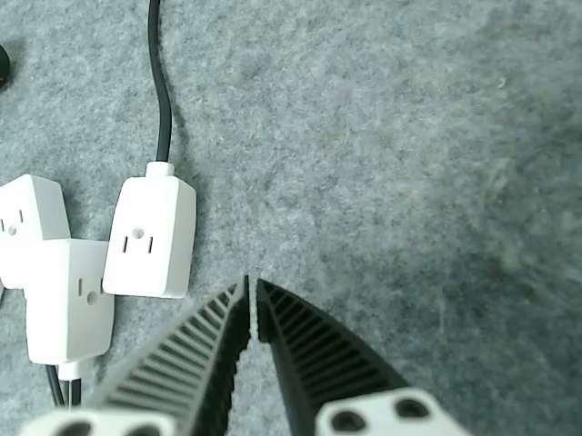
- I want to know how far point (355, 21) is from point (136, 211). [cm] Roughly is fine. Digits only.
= 12
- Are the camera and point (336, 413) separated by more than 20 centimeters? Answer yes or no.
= no
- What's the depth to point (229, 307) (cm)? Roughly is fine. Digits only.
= 11
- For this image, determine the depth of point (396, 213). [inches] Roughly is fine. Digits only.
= 6
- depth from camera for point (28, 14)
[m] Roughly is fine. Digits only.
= 0.27
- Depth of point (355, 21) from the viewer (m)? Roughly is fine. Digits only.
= 0.18
